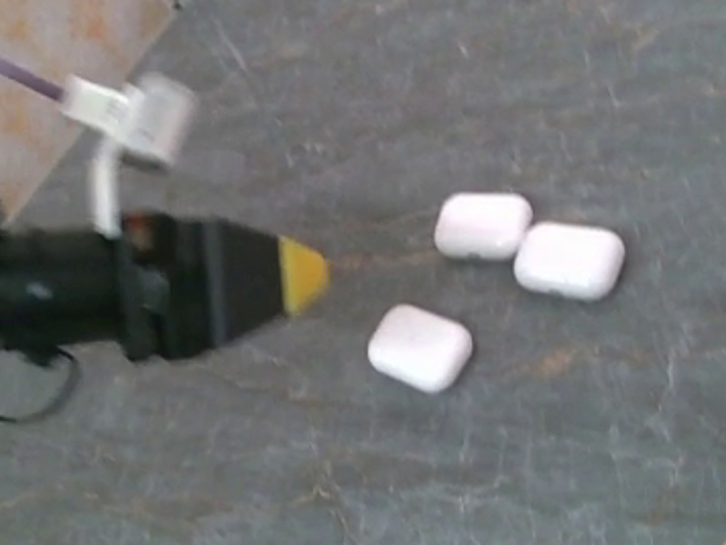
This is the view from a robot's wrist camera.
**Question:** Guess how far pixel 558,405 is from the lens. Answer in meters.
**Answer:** approximately 0.427 meters

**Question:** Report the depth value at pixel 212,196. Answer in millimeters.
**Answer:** approximately 647 millimeters

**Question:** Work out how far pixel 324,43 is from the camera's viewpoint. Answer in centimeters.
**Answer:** approximately 71.2 centimeters

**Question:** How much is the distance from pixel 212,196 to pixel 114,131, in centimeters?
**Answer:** approximately 28.9 centimeters

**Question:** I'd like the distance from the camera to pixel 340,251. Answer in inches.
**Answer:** approximately 21.9 inches

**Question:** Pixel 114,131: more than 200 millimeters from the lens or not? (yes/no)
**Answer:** yes

